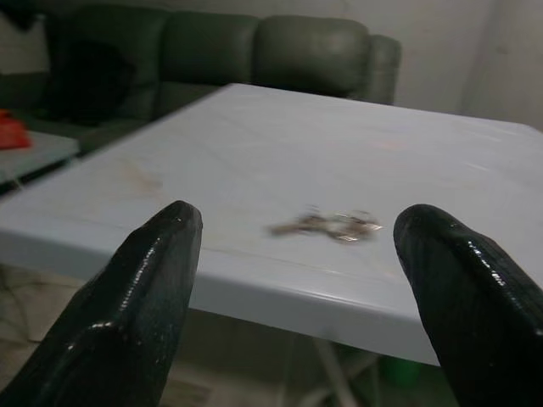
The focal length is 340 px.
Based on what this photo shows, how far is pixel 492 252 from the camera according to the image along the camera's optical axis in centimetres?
7.0

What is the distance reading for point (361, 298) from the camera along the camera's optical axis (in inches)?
9.00

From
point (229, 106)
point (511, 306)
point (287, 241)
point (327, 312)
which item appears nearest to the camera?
point (511, 306)

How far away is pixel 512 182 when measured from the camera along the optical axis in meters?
0.45

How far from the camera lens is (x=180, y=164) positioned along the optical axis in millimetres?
419

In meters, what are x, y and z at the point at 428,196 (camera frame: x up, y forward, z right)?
(0.003, 0.387, 0.178)

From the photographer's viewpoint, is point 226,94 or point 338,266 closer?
point 338,266

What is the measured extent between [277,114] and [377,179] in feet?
1.37

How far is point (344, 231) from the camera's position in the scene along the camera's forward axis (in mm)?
300

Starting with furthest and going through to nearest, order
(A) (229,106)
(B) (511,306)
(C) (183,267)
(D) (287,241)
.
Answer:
(A) (229,106) > (D) (287,241) > (C) (183,267) > (B) (511,306)

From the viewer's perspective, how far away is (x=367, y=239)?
0.29 m

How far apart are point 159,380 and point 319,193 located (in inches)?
12.37

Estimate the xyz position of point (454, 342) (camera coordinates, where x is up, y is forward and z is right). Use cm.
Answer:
(-3.1, 7.4, 3.9)

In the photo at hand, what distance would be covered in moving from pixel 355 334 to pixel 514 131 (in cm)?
82.3

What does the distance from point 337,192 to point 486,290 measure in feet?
1.03

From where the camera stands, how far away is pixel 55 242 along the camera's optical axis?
0.26 meters

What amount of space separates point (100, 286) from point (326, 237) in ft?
0.80

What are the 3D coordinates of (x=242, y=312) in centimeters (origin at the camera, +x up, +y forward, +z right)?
(-7.8, 23.5, -2.0)

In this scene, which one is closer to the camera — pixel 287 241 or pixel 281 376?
pixel 287 241

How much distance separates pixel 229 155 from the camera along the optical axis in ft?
1.50

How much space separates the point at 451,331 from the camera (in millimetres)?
74

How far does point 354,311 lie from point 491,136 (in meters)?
0.75
